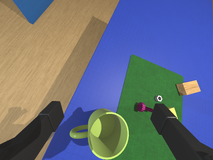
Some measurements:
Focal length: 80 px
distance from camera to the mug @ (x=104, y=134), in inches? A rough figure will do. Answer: Approximately 9 in.
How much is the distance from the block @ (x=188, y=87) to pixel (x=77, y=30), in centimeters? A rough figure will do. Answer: Approximately 155 cm.
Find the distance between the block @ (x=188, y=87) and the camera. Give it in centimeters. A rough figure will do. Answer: Approximately 30 cm.
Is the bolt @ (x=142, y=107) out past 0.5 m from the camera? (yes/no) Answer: No.
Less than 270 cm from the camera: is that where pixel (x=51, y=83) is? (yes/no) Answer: Yes.
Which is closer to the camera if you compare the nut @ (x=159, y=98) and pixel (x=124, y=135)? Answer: Pixel (x=124, y=135).
